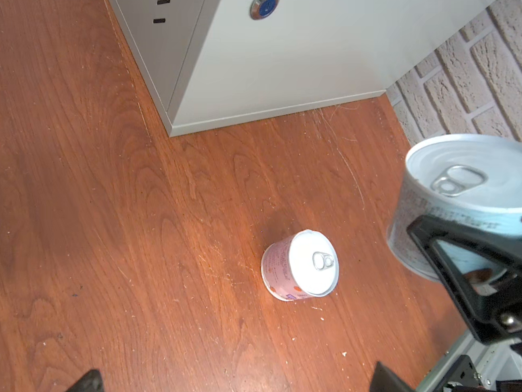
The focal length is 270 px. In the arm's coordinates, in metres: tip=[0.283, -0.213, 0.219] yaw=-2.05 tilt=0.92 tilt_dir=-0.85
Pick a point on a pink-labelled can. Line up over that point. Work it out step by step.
Pink-labelled can: pixel (300, 265)
Spot straight below the gripper: (145, 355)
Offset right in the image ~ 0.152 m
Offset up in the image ~ 0.085 m
Image right, in the arm's axes = (cos(yaw), sin(yaw)) = (cos(-2.05), sin(-2.05)) = (-0.461, -0.887)
Image up, in the arm's axes = (-sin(yaw), cos(yaw)) = (0.887, -0.461)
Move = offset right * image right + offset up * image up = 0.152 * (-0.461, -0.887) + 0.085 * (0.887, -0.461) = (0.005, -0.174) m
Goal = tip + move = (0.283, -0.213) + (0.005, -0.174) = (0.288, -0.387) m
Length of the move = sqrt(0.005**2 + (-0.174)**2) = 0.174 m
Lined up before moving (within 0.02 m)? 0.174 >= 0.02, so no
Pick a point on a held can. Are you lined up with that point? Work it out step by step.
Held can: pixel (477, 200)
Spot straight below the gripper: (145, 355)
Offset right in the image ~ 0.128 m
Offset up in the image ~ 0.077 m
Image right, in the arm's axes = (cos(yaw), sin(yaw)) = (cos(-2.05), sin(-2.05)) = (-0.461, -0.887)
Image up, in the arm's axes = (-sin(yaw), cos(yaw)) = (0.887, -0.461)
Move = offset right * image right + offset up * image up = 0.128 * (-0.461, -0.887) + 0.077 * (0.887, -0.461) = (0.009, -0.149) m
Goal = tip + move = (0.283, -0.213) + (0.009, -0.149) = (0.292, -0.362) m
Length of the move = sqrt(0.009**2 + (-0.149)**2) = 0.149 m
Lined up (within 0.02 m)? 0.149 >= 0.02, so no
